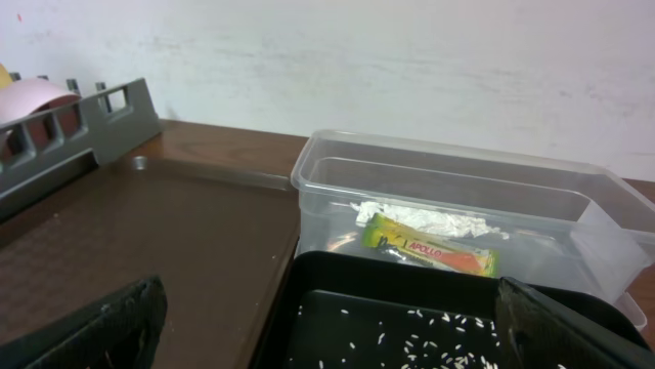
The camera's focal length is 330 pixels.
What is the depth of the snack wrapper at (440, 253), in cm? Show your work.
Real span ≈ 13.0 cm
Edge pixels: (366, 229), (495, 271)
Span in pixels = √((495 - 366)² + (271 - 229)²) = 136 px
Depth = focal length × real span / span in pixels = 330 × 13.0 / 136 = 31.5 cm
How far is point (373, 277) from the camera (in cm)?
30.0
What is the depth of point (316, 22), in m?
0.523
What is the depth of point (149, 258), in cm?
32.8
